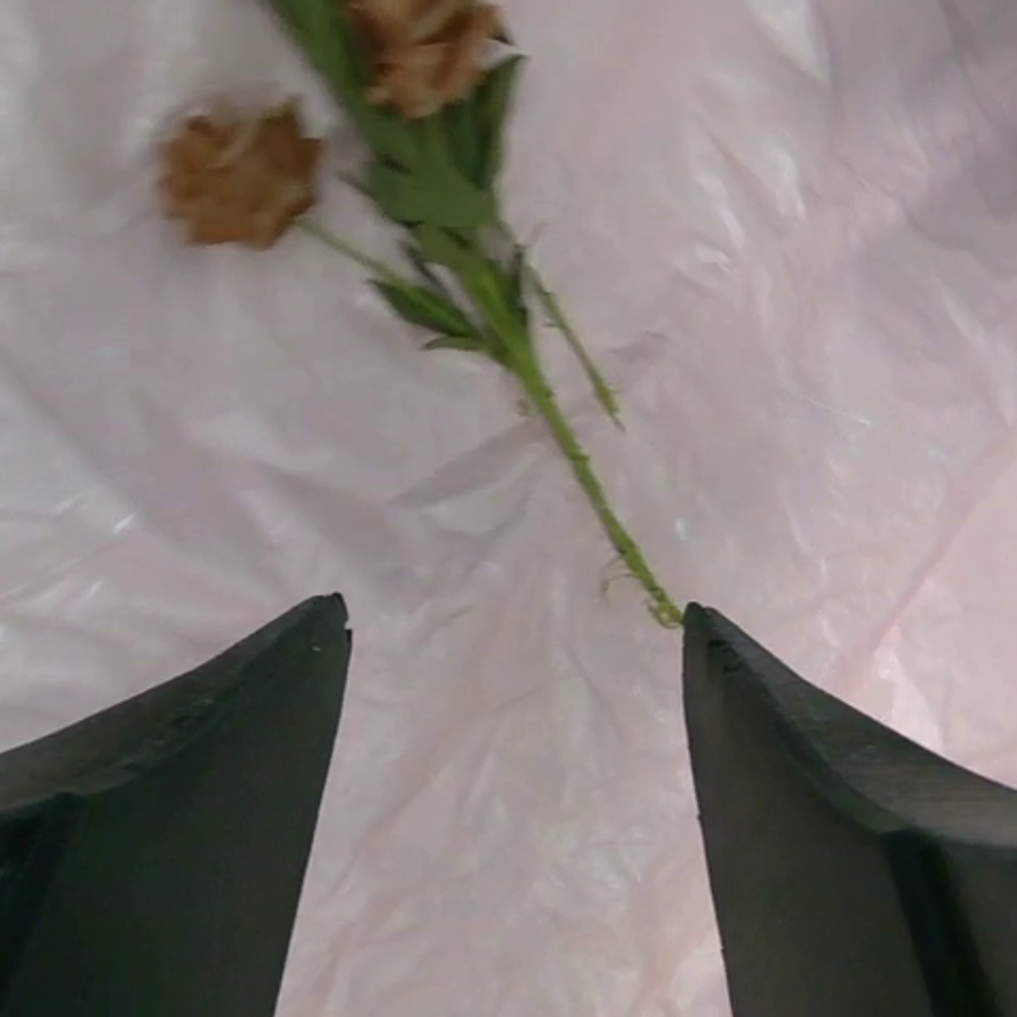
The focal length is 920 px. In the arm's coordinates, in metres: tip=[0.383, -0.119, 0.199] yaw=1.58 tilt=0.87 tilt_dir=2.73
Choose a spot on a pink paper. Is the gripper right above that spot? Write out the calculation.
Pink paper: pixel (138, 435)
Where the gripper would land: (294, 506)
Offset right in the image ≈ -0.048 m
Offset up in the image ≈ 0.024 m
Image right, in the arm's axes = (cos(yaw), sin(yaw)) = (cos(1.58), sin(1.58)) = (-0.009, 1.000)
Image up, in the arm's axes = (-sin(yaw), cos(yaw)) = (-1.000, -0.009)
Move = offset right × image right + offset up × image up = -0.048 × (-0.009, 1.000) + 0.024 × (-1.000, -0.009) = (-0.024, -0.048) m
New position = tip + move = (0.383, -0.119) + (-0.024, -0.048) = (0.359, -0.167) m
Length of the move = √((-0.024)² + (-0.048)²) = 0.054 m
Lined up (within 0.02 m)? 0.054 ≥ 0.02, so no
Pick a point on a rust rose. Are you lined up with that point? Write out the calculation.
Rust rose: pixel (238, 159)
Where the gripper would land: (294, 506)
Offset right in the image ≈ -0.021 m
Offset up in the image ≈ 0.104 m
Image right, in the arm's axes = (cos(yaw), sin(yaw)) = (cos(1.58), sin(1.58)) = (-0.009, 1.000)
Image up, in the arm's axes = (-sin(yaw), cos(yaw)) = (-1.000, -0.009)
Move = offset right × image right + offset up × image up = -0.021 × (-0.009, 1.000) + 0.104 × (-1.000, -0.009) = (-0.104, -0.022) m
New position = tip + move = (0.383, -0.119) + (-0.104, -0.022) = (0.279, -0.141) m
Length of the move = √((-0.104)² + (-0.022)²) = 0.106 m
Lined up (within 0.02 m)? 0.106 ≥ 0.02, so no
